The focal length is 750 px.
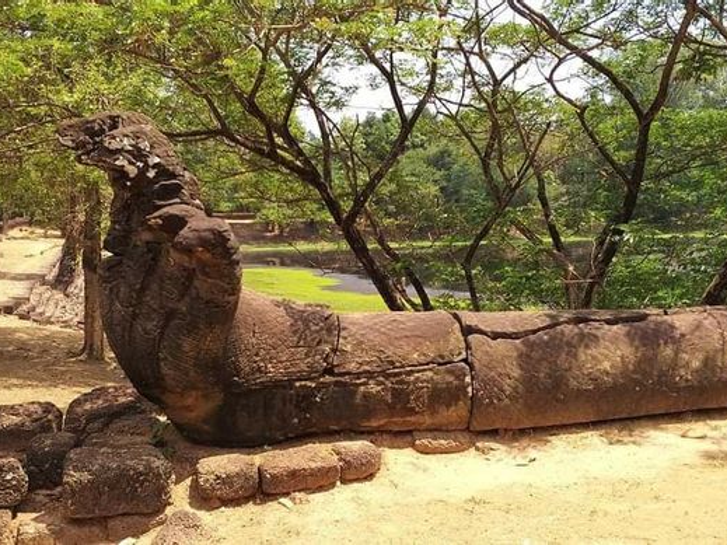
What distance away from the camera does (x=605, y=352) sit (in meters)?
5.77

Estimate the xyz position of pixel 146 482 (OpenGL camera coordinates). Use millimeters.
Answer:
(-1237, -1198, -4235)

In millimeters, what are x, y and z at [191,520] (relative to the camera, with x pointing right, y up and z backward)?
(-969, -1394, -4191)

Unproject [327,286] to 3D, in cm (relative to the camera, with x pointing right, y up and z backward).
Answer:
(-125, -48, -2569)

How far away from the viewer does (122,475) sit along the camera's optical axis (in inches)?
165

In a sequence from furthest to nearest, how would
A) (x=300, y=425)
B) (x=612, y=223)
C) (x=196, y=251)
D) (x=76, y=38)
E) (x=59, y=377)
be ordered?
(x=59, y=377)
(x=612, y=223)
(x=76, y=38)
(x=300, y=425)
(x=196, y=251)

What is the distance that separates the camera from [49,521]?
4159 mm

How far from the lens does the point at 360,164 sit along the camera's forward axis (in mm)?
10576

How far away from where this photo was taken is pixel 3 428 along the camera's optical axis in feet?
16.3

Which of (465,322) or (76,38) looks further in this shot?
(76,38)

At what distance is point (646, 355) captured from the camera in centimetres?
582

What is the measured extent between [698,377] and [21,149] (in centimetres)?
751

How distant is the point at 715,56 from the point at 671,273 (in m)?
2.47

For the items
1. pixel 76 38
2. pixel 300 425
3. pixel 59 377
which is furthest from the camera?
pixel 59 377

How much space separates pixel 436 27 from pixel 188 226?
338cm

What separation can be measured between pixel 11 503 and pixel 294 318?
7.01 feet

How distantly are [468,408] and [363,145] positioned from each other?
656 cm

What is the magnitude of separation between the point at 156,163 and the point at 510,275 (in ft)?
18.4

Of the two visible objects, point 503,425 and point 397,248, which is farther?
point 397,248

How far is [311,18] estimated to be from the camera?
22.9ft

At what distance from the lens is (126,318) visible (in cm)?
487

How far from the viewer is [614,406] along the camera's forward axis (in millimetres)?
5745

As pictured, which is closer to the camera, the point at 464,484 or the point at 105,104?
the point at 464,484
